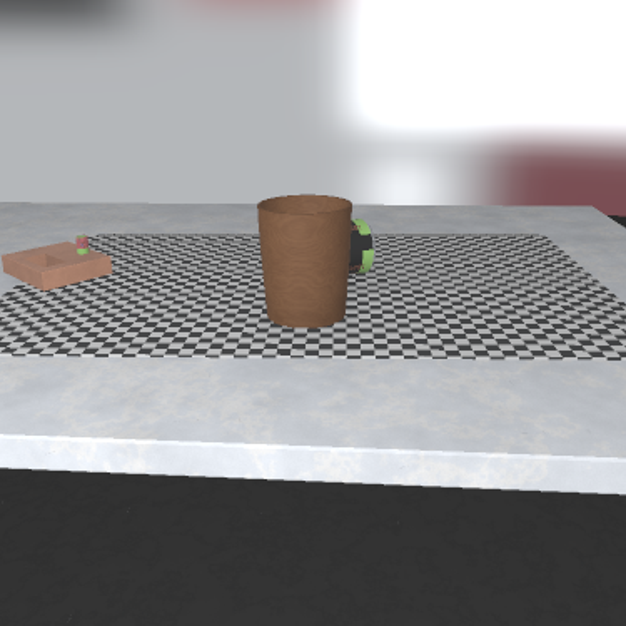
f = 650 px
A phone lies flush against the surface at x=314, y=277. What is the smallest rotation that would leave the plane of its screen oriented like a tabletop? 87°
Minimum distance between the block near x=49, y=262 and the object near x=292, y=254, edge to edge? 9.4 inches
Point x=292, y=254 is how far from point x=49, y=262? 14.7 inches
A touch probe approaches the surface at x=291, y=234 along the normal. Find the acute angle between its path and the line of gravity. 88°
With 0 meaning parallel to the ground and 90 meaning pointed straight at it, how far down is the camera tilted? 21°
